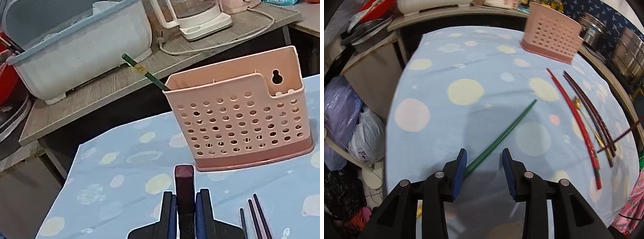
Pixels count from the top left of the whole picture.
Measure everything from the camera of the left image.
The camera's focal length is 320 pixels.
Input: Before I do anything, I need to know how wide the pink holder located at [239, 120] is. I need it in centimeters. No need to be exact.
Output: It measures about 18 centimeters.
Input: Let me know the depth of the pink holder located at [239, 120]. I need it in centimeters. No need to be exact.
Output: Looks like 42 centimeters.
